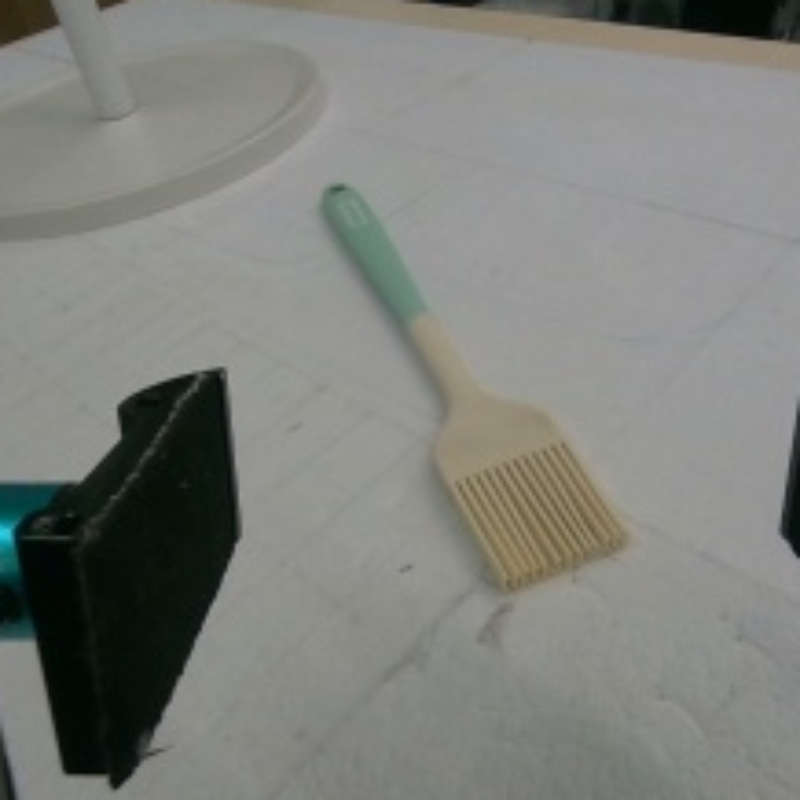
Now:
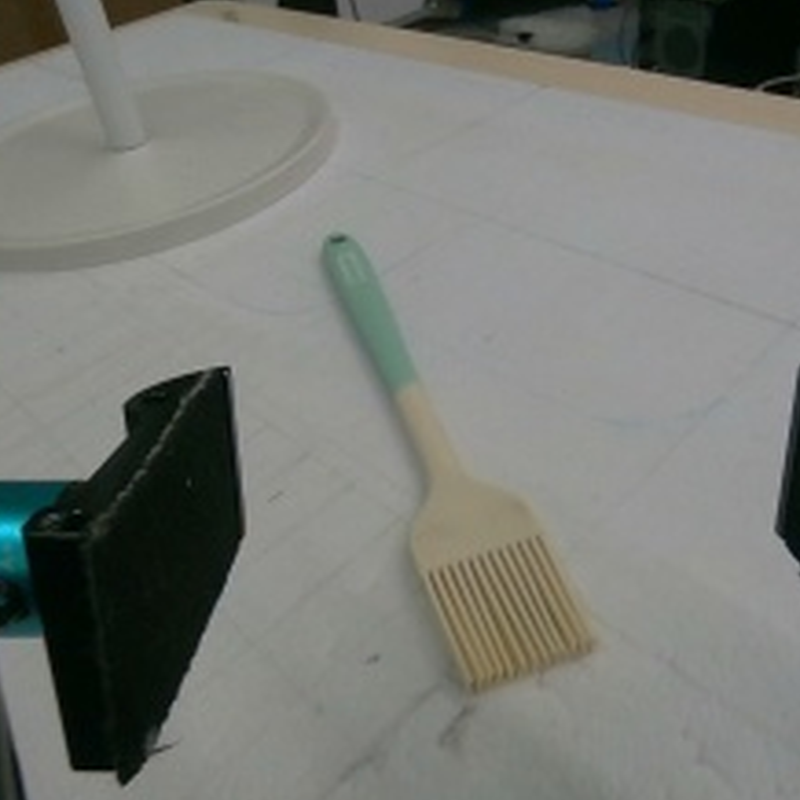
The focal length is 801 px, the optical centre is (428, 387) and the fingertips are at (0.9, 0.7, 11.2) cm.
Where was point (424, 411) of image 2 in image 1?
[437, 340]
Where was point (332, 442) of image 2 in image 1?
[347, 374]
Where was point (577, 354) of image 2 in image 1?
[586, 279]
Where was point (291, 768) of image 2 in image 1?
[333, 672]
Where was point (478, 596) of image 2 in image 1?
[508, 501]
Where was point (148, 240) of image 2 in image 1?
[145, 201]
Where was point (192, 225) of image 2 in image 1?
[189, 185]
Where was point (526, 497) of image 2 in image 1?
[547, 409]
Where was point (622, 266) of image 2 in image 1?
[622, 198]
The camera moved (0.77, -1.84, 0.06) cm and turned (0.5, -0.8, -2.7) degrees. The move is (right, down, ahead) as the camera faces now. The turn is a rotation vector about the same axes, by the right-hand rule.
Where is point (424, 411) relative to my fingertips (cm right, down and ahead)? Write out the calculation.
In image 1: (437, 340)
Lens distortion: small
Corrected for the turn = (437, 340) rotated by (-0.5, 0.8, 2.7) degrees = (450, 348)
Shift in y = 348 - 411 = -63 px
Pixels from centre = 348 - 387 = -39 px
Depth = (focal length * move down - pixels from centre * move ahead) / shift = (801 * (-1.84) - (-39) * 0.06) / (-63) = (-1473.84 - (-2.34)) / (-63) = -1471.5 / (-63) = 23.4 cm
Right of the camera = (x - centre x) * depth / focal length = (424 - 428) * 23.4 / 801 = -0.1 cm
Down from the camera = (y - centre y) * depth / focal length = (411 - 387) * 23.4 / 801 = 0.7 cm
From the fingertips = (right, down, depth) - fingertips = (-0.1, 0.7, 23.4) - (0.9, 0.7, 11.2) = (-1.0, 0.0, 12.2) cm
Between the fingers? no
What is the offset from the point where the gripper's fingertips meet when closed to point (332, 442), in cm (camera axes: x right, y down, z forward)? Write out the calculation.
In image 1: (347, 374)
Lens distortion: small
Corrected for the turn = (347, 374) rotated by (-0.5, 0.8, 2.7) degrees = (359, 377)
Shift in y = 377 - 442 = -65 px
Pixels from centre = 377 - 387 = -10 px
Depth = (focal length * move down - pixels from centre * move ahead) / shift = (801 * (-1.84) - (-10) * 0.06) / (-65) = (-1473.84 - (-0.6)) / (-65) = -1473.24 / (-65) = 22.7 cm
Right of the camera = (x - centre x) * depth / focal length = (332 - 428) * 22.7 / 801 = -2.7 cm
Down from the camera = (y - centre y) * depth / focal length = (442 - 387) * 22.7 / 801 = 1.6 cm
From the fingertips = (right, down, depth) - fingertips = (-2.7, 1.6, 22.7) - (0.9, 0.7, 11.2) = (-3.6, 0.9, 11.5) cm
Between the fingers? no
